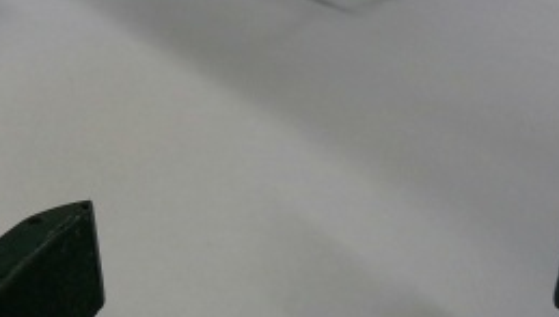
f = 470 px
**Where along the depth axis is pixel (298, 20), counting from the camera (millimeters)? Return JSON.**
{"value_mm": 249}

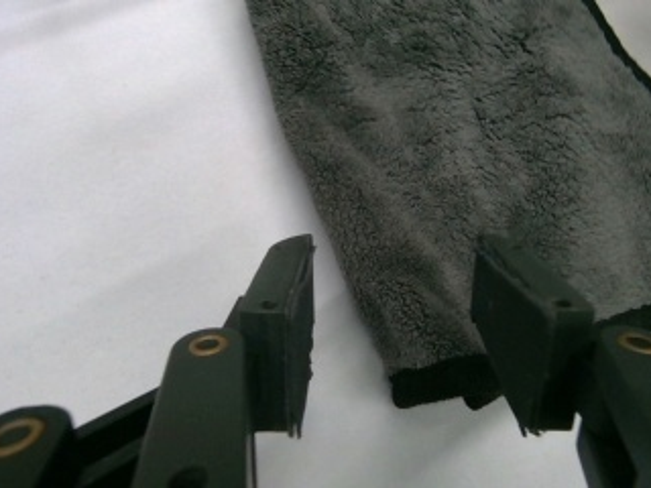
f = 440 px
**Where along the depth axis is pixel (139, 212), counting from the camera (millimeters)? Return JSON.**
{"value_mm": 148}

